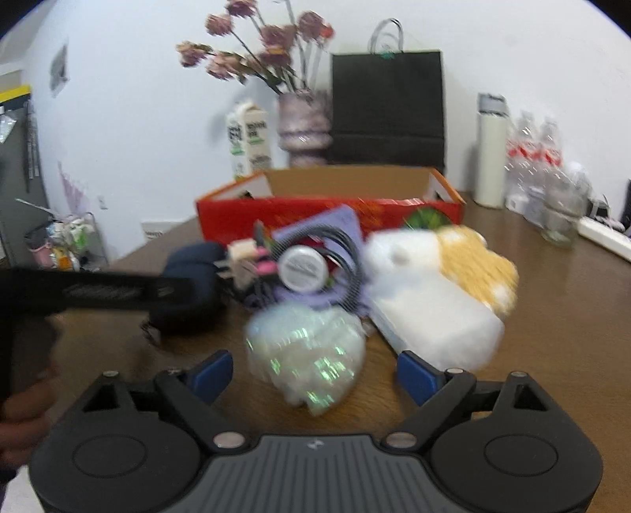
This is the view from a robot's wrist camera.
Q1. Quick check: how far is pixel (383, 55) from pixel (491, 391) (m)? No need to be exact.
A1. Approximately 0.65 m.

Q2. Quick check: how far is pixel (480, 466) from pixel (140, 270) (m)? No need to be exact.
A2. Approximately 0.42 m.

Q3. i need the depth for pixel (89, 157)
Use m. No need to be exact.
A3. Approximately 1.12 m.

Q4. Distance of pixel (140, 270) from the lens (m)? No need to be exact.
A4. Approximately 0.35 m.

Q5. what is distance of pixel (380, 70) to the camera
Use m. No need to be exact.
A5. Approximately 0.48 m.

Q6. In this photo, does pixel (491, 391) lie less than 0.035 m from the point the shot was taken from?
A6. No.

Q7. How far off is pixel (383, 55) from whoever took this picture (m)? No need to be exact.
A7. Approximately 0.47 m.

